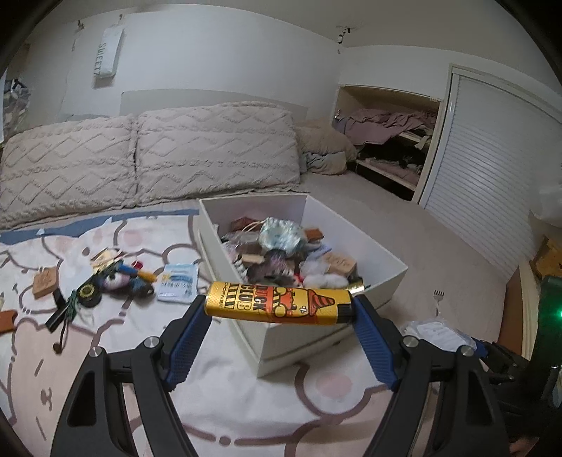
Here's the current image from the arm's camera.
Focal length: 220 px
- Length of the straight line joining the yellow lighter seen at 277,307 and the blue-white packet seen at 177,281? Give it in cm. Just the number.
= 29.8
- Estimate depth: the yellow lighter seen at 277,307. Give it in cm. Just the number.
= 10.2
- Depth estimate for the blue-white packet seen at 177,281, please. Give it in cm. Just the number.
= 34.0
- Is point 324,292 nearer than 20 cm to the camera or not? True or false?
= True
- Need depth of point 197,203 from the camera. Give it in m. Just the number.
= 0.661
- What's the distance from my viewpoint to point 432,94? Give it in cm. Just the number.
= 68.8
